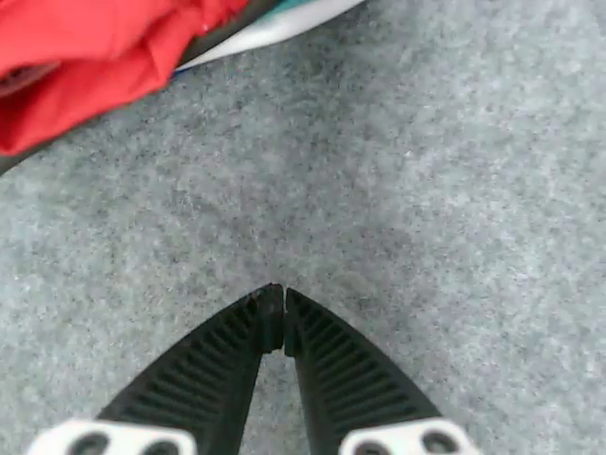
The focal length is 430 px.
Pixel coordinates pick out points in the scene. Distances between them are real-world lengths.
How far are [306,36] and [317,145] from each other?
0.038 meters

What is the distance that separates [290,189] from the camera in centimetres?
14.2

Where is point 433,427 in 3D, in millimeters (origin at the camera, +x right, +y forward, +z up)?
(22, 77, -36)

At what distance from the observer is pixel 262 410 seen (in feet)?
0.449

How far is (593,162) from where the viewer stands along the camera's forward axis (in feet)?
0.427

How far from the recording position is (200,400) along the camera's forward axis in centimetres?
8.6

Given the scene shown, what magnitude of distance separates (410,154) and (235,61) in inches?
2.70

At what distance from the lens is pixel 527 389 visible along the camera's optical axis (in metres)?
0.127

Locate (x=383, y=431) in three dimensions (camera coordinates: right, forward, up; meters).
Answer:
(0.012, 0.075, -0.036)

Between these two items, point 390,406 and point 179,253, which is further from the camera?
point 179,253

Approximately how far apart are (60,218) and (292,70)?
0.319 ft

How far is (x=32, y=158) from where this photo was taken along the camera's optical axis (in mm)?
156

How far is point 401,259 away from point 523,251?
0.119 feet

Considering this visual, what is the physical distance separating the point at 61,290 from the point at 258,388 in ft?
0.255

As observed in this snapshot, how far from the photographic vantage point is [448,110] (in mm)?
137

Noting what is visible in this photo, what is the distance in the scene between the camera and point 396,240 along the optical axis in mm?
136

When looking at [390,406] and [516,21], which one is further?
[516,21]

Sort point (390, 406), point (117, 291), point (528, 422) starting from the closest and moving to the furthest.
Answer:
point (390, 406), point (528, 422), point (117, 291)

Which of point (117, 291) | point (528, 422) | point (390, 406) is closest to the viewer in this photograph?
point (390, 406)

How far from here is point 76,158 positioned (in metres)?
0.154

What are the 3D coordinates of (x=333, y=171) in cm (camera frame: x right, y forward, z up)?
(0.7, 14.1, 1.9)

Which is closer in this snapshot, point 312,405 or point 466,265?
point 312,405
